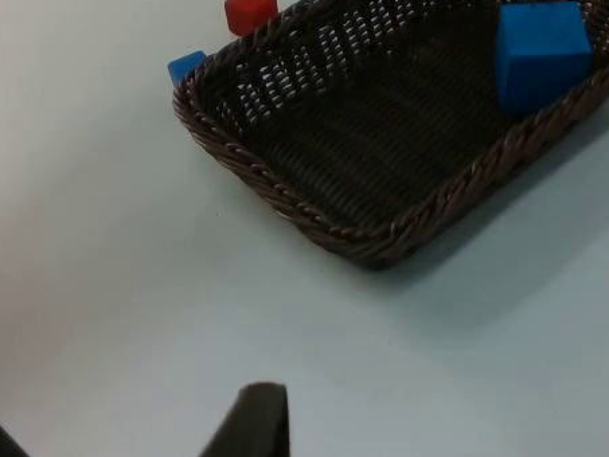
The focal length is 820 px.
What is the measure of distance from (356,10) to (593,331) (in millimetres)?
268

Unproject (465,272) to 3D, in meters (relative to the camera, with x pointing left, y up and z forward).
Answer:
(-0.095, -0.026, 0.479)

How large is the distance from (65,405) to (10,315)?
0.076 m

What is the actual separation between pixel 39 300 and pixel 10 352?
3.7cm

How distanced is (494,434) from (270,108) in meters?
0.259

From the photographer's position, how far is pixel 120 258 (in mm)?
510

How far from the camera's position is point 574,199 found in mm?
508

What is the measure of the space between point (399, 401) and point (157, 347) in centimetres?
13.9

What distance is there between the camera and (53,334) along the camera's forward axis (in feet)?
1.565

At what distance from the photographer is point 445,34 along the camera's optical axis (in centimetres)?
60.8

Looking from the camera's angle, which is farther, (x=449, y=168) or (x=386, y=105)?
(x=386, y=105)

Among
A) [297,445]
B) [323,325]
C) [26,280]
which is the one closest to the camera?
[297,445]

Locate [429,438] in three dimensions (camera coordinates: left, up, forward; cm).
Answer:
(-6.3, -10.6, 41.4)

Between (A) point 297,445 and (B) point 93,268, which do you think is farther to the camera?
(B) point 93,268

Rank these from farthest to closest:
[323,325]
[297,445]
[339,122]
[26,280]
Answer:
[339,122] → [26,280] → [323,325] → [297,445]

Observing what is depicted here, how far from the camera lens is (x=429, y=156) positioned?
1.734 ft

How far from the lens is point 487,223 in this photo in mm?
501

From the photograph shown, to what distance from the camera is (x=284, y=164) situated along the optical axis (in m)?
0.534

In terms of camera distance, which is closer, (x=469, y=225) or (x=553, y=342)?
(x=553, y=342)

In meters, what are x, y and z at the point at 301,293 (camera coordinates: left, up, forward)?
(0.002, -0.038, 0.480)

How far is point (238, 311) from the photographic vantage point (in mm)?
475

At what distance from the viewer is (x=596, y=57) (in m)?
0.566

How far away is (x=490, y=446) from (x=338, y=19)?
0.987 feet
